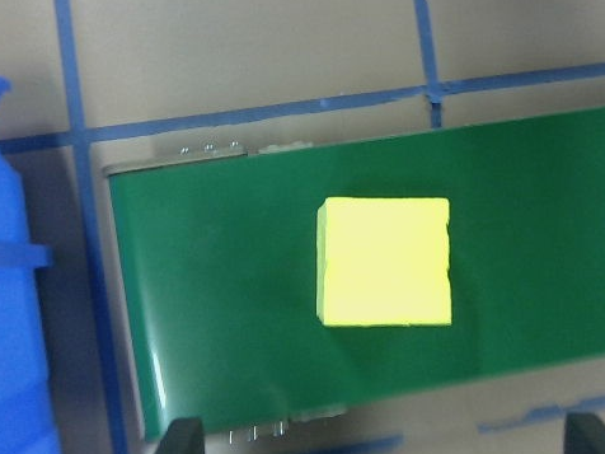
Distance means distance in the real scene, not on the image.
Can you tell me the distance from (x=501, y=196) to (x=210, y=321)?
18.1cm

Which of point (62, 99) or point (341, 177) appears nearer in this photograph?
point (341, 177)

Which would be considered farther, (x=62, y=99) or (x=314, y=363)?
(x=62, y=99)

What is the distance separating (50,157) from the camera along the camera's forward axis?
0.40 meters

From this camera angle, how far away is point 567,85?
1.342 ft

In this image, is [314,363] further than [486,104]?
No

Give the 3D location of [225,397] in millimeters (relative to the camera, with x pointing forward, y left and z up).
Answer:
(328, 42, -94)

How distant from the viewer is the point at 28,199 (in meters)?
0.40

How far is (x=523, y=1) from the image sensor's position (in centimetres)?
41.2

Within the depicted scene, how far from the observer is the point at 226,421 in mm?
327

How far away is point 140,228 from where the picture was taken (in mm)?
331

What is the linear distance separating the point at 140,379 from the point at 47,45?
0.23 m

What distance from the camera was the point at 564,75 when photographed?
409 millimetres

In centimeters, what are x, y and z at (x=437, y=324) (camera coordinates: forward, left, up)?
(33.1, -7.7, -5.6)

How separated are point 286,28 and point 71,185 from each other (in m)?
0.18

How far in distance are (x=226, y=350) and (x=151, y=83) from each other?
0.19m

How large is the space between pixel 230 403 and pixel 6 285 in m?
0.14

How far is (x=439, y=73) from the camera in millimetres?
408

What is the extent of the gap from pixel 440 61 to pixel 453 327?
190mm

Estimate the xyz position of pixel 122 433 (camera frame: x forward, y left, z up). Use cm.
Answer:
(39.2, 11.7, -13.4)

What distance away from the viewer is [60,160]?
39.9 centimetres
